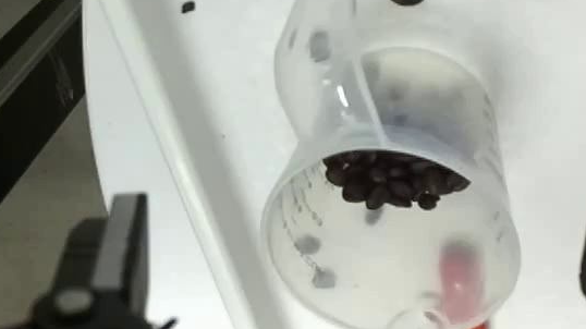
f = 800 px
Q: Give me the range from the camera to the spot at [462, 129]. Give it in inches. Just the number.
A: 11.7
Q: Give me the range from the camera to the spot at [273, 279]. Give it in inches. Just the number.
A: 16.6
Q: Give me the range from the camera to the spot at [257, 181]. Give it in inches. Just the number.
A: 15.0
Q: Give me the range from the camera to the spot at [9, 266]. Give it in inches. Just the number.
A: 63.3
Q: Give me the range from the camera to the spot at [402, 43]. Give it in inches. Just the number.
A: 12.7
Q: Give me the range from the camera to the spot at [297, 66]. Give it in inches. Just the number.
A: 13.1
